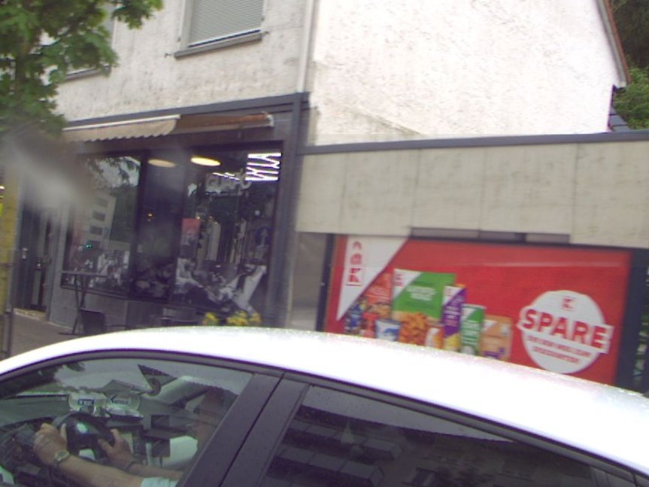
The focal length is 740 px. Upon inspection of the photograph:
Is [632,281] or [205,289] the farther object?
[205,289]

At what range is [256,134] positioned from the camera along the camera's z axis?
10.8 metres

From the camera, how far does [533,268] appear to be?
7.76 meters

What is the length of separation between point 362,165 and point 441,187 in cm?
118

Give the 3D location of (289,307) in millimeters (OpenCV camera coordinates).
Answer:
(-486, 834, 10014)

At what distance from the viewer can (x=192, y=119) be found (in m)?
9.68

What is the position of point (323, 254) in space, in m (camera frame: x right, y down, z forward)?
(-0.03, 0.13, 9.70)

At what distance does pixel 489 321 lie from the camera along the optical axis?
26.2 ft

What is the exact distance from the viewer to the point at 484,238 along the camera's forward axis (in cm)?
814

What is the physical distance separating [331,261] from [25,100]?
443 centimetres

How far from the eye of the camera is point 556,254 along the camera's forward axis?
25.0 feet

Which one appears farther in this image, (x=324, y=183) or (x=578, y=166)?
(x=324, y=183)

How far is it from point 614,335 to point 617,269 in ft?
1.89

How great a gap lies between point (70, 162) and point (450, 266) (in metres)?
8.58

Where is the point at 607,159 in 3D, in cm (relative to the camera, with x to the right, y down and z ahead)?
(260, -74, 745)

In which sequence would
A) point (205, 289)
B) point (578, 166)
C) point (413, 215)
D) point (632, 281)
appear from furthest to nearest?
point (205, 289)
point (413, 215)
point (578, 166)
point (632, 281)

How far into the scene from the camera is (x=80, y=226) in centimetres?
1355

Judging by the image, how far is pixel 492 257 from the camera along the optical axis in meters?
8.05

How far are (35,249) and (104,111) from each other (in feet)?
11.7

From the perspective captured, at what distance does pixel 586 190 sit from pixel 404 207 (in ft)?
6.68

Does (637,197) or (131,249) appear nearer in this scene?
(637,197)

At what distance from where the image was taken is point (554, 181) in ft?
25.4

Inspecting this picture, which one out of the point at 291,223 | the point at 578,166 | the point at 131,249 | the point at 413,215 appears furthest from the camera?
the point at 131,249
